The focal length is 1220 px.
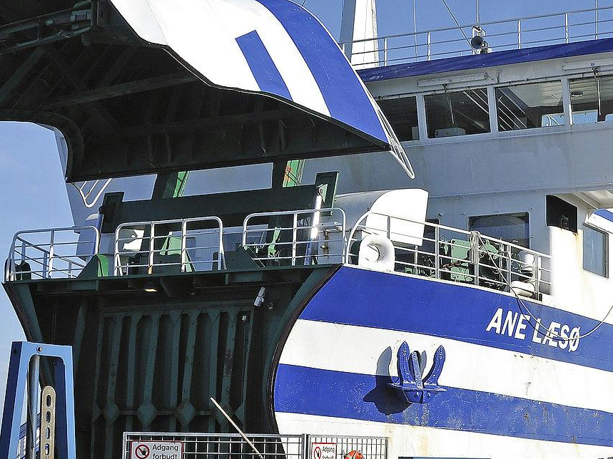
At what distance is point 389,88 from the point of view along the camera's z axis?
23.5m

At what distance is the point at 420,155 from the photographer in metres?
23.3

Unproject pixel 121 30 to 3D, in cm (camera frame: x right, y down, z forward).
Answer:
(-241, -262, 1623)

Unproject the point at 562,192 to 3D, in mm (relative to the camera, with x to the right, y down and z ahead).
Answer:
(4638, -658, 21814)

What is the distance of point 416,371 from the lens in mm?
18170

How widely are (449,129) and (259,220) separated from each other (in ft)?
16.6

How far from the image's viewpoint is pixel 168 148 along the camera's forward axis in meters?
21.5

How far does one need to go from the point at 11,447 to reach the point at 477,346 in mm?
7220

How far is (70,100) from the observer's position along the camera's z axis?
2026 centimetres

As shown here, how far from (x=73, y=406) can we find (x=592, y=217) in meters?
10.6

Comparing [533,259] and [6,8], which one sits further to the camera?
[533,259]

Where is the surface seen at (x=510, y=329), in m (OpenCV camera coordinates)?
(3.38, 1.67, 20.13)

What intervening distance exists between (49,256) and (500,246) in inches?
310

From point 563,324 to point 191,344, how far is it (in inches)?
283

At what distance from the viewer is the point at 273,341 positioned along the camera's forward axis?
56.1 ft

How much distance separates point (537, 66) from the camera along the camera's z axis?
2216cm

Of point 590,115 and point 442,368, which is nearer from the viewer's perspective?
point 442,368

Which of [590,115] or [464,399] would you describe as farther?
[590,115]

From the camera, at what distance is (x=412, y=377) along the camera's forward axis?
18.1 metres

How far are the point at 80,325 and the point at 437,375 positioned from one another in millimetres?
5509

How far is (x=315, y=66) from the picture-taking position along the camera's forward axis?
19159mm
